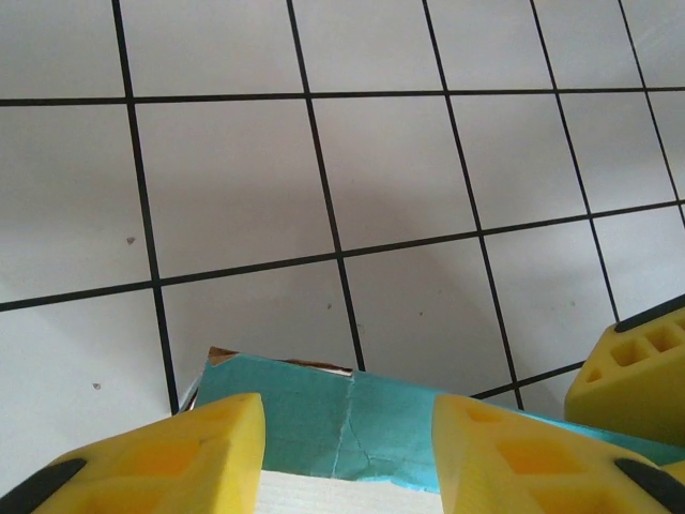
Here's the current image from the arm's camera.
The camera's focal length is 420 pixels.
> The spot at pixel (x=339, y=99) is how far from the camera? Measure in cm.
The depth is 26.5 cm.
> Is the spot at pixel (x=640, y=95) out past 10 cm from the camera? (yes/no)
yes
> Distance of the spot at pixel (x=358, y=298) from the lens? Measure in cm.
About 24.7 cm from the camera.
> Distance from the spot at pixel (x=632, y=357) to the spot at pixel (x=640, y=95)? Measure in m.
Straight line: 0.306 m.
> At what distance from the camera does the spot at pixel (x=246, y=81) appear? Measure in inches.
Close to 9.8 in.
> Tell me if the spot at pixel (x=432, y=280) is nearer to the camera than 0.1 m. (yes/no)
no
